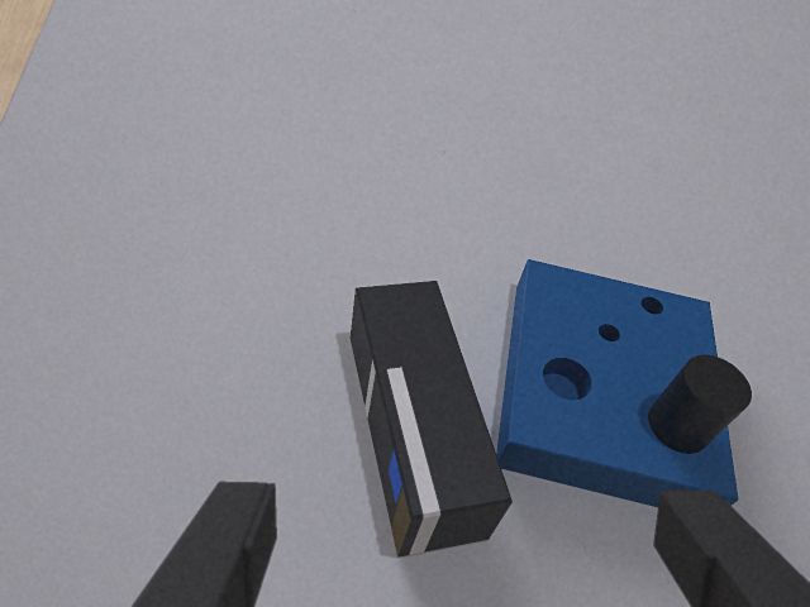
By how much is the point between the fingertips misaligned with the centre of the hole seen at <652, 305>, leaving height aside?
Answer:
14.9 centimeters.
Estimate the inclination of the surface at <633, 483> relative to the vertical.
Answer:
0°.
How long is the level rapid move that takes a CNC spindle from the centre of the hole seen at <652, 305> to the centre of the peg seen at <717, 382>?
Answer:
5.0 centimeters.
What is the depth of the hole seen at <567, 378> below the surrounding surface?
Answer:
1.0 centimeters.
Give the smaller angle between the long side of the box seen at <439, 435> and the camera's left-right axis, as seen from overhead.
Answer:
77°.
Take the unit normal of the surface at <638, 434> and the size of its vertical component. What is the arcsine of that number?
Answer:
90°.
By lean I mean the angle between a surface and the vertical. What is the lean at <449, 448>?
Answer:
90°.
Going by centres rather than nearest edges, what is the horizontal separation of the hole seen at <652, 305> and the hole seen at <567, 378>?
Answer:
5.2 centimeters.
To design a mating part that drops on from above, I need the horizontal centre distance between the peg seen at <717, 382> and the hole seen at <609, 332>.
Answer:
3.9 centimeters.
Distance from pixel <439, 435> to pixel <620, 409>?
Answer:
6.6 centimeters.
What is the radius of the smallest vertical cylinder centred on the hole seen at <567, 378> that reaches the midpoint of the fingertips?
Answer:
9.7 centimeters.
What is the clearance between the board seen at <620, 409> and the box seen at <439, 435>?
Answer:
0.9 centimeters.
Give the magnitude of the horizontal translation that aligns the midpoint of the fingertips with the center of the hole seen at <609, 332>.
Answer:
12.5 centimeters.
